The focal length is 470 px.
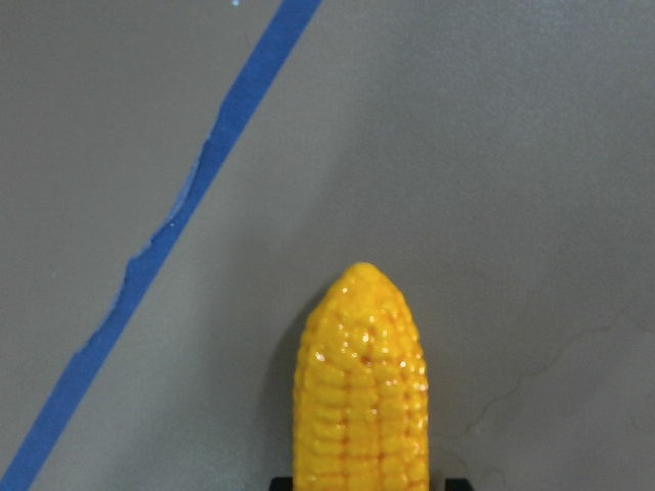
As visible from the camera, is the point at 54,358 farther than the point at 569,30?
Yes

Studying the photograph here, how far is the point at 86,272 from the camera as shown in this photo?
6.22 inches

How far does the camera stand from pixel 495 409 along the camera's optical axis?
0.16 metres

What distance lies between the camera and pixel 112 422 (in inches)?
6.51

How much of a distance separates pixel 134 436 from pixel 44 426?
1.28 inches

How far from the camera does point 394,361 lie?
5.03 inches

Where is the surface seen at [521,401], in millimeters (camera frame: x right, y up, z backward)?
(65, -53, -158)

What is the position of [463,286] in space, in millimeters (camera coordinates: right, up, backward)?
(44, -14, -153)

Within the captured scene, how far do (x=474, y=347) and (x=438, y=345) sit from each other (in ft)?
0.04

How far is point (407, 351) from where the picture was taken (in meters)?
0.13

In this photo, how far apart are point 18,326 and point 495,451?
0.553 feet

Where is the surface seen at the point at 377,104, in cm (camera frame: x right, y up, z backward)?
(1.5, 4.3, -14.6)

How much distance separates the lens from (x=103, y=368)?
0.16 m

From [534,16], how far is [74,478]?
0.22 m

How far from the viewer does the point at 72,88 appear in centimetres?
14.9

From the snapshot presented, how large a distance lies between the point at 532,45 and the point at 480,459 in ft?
0.45

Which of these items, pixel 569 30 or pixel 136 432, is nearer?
pixel 569 30

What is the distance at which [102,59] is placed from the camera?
0.15m

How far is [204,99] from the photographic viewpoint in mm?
148

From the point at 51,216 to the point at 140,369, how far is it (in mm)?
59

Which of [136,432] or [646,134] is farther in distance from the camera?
[136,432]
